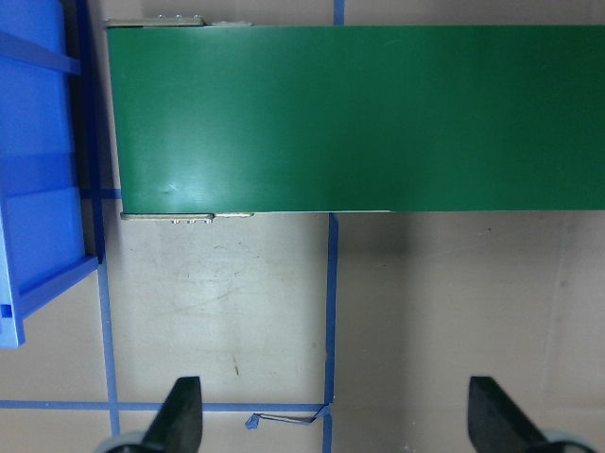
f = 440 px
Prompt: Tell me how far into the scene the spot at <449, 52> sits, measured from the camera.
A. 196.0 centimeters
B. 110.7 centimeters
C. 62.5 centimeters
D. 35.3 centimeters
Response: D

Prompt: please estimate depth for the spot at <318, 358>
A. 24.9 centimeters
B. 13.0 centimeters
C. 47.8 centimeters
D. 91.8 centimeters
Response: C

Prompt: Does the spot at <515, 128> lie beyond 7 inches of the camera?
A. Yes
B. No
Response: A

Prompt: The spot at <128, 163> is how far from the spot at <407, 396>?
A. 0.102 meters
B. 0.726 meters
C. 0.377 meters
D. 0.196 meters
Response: C

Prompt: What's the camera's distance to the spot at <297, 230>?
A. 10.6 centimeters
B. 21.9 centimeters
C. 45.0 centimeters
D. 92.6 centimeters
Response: C

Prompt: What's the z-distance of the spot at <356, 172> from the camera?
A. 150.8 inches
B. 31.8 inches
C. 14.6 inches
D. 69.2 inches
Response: C

